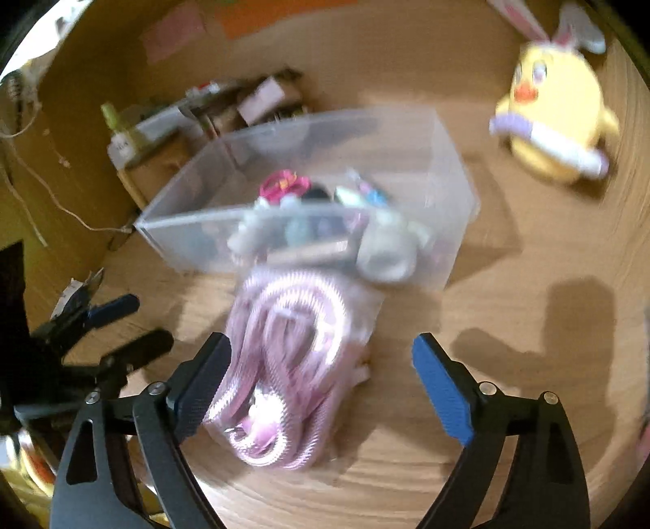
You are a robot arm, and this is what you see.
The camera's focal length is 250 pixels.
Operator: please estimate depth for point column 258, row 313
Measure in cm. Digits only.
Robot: 13.7
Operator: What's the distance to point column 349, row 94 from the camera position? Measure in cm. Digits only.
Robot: 31.1
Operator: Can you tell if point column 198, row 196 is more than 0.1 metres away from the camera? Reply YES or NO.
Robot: YES.
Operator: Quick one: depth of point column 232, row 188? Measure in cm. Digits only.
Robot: 30.1
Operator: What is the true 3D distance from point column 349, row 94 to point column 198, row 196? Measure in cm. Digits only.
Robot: 26.5
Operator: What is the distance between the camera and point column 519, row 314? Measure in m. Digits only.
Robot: 0.134
